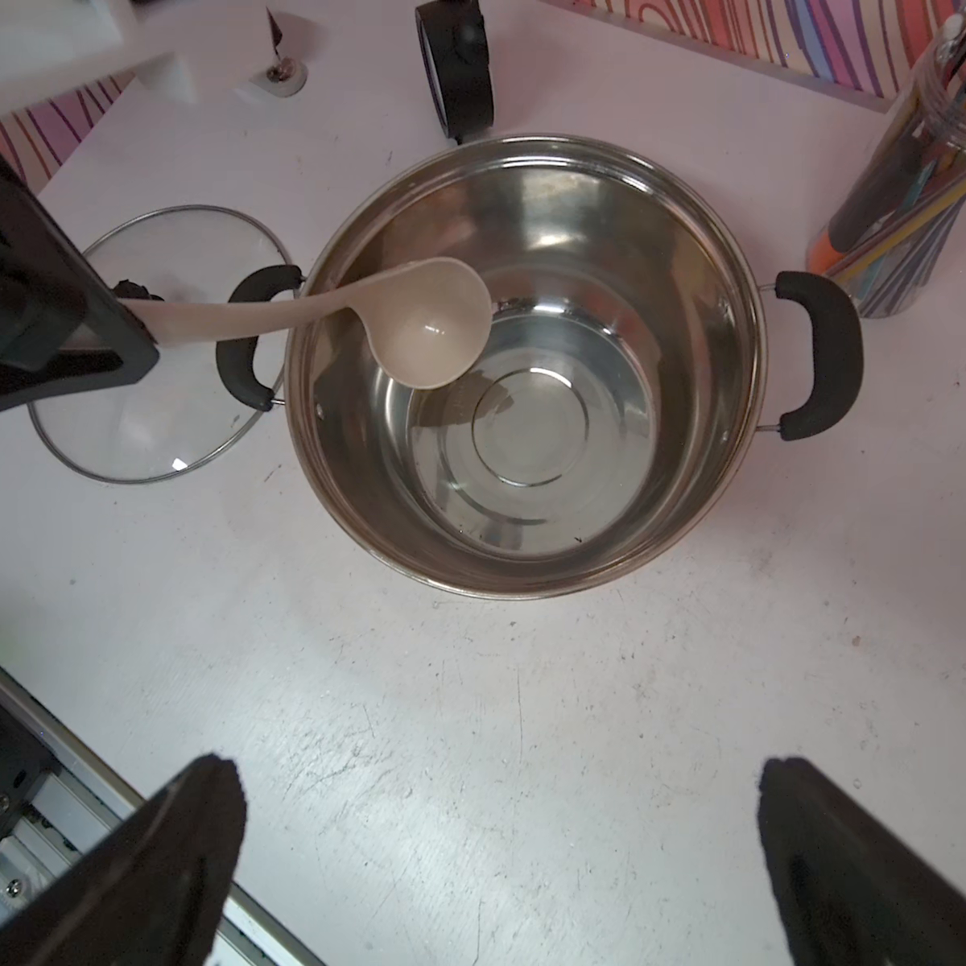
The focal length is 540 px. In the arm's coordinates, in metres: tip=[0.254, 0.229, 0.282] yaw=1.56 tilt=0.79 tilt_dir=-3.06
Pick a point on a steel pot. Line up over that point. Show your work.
Steel pot: pixel (522, 480)
Where the gripper would land: (551, 705)
Offset right in the image ≈ -0.020 m
Offset up in the image ≈ 0.147 m
Image right, in the arm's axes = (cos(yaw), sin(yaw)) = (cos(1.56), sin(1.56)) = (0.011, 1.000)
Image up, in the arm's axes = (-sin(yaw), cos(yaw)) = (-1.000, 0.011)
Move = offset right × image right + offset up × image up = -0.020 × (0.011, 1.000) + 0.147 × (-1.000, 0.011) = (-0.147, -0.018) m
New position = tip + move = (0.254, 0.229) + (-0.147, -0.018) = (0.107, 0.211) m
Length of the move = √((-0.147)² + (-0.018)²) = 0.148 m
Lined up to begin with (within 0.02 m)? 0.148 ≥ 0.02, so no
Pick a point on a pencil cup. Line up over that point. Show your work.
Pencil cup: pixel (951, 166)
Where the gripper would land: (551, 705)
Offset right in the image ≈ 0.221 m
Offset up in the image ≈ 0.261 m
Image right, in the arm's axes = (cos(yaw), sin(yaw)) = (cos(1.56), sin(1.56)) = (0.011, 1.000)
Image up, in the arm's axes = (-sin(yaw), cos(yaw)) = (-1.000, 0.011)
Move = offset right × image right + offset up × image up = 0.221 × (0.011, 1.000) + 0.261 × (-1.000, 0.011) = (-0.259, 0.224) m
New position = tip + move = (0.254, 0.229) + (-0.259, 0.224) = (-0.005, 0.453) m
Length of the move = √((-0.259)² + 0.224²) = 0.342 m
Lined up to begin with (within 0.02 m)? 0.342 ≥ 0.02, so no
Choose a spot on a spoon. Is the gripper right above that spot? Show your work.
Spoon: pixel (420, 307)
Where the gripper would land: (551, 705)
Offset right in the image ≈ -0.086 m
Offset up in the image ≈ 0.241 m
Image right, in the arm's axes = (cos(yaw), sin(yaw)) = (cos(1.56), sin(1.56)) = (0.011, 1.000)
Image up, in the arm's axes = (-sin(yaw), cos(yaw)) = (-1.000, 0.011)
Move = offset right × image right + offset up × image up = -0.086 × (0.011, 1.000) + 0.241 × (-1.000, 0.011) = (-0.242, -0.083) m
New position = tip + move = (0.254, 0.229) + (-0.242, -0.083) = (0.012, 0.146) m
Length of the move = √((-0.242)² + (-0.083)²) = 0.256 m
Lined up (within 0.02 m)? 0.256 ≥ 0.02, so no
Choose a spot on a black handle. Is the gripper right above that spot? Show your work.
Black handle: pixel (818, 293)
Where the gripper would land: (551, 705)
Offset right in the image ≈ 0.143 m
Offset up in the image ≈ 0.193 m
Image right, in the arm's axes = (cos(yaw), sin(yaw)) = (cos(1.56), sin(1.56)) = (0.011, 1.000)
Image up, in the arm's axes = (-sin(yaw), cos(yaw)) = (-1.000, 0.011)
Move = offset right × image right + offset up × image up = 0.143 × (0.011, 1.000) + 0.193 × (-1.000, 0.011) = (-0.191, 0.145) m
New position = tip + move = (0.254, 0.229) + (-0.191, 0.145) = (0.063, 0.374) m
Length of the move = √((-0.191)² + 0.145²) = 0.240 m
Lined up (within 0.02 m)? 0.240 ≥ 0.02, so no
